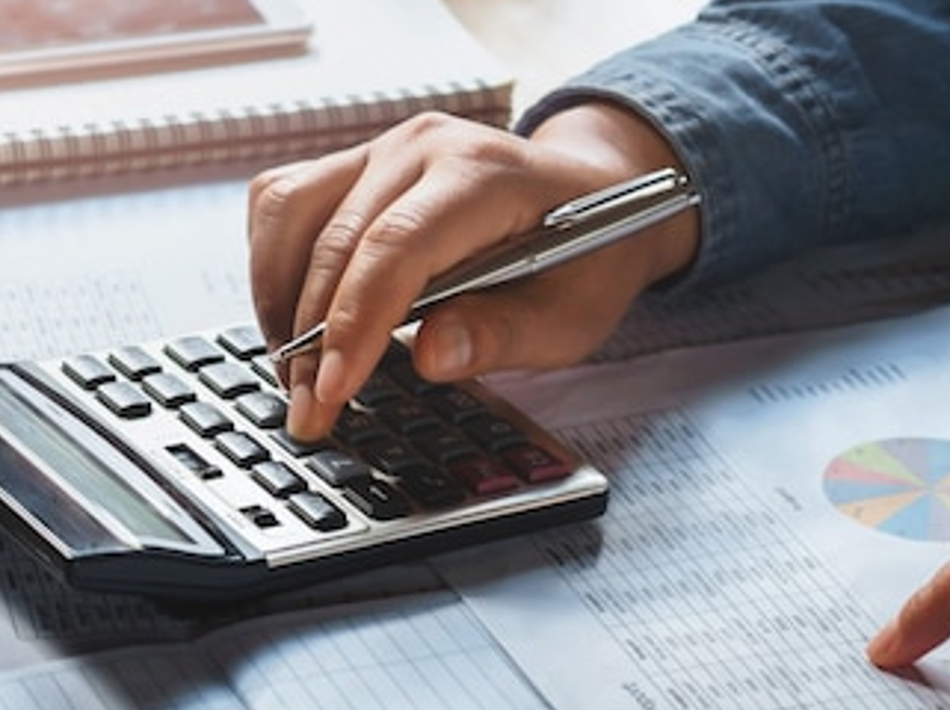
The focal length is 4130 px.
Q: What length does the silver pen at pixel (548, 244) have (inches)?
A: Approximately 4.8 inches.
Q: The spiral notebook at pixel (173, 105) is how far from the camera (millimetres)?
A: Approximately 1266 millimetres.
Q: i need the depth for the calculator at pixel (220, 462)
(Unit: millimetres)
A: Approximately 1046 millimetres.
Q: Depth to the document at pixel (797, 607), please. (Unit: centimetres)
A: Approximately 103.4 centimetres.
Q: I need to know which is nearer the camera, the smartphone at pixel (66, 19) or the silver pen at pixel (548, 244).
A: The silver pen.
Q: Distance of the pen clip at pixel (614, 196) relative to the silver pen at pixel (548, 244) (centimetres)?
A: Approximately 3.0 centimetres.
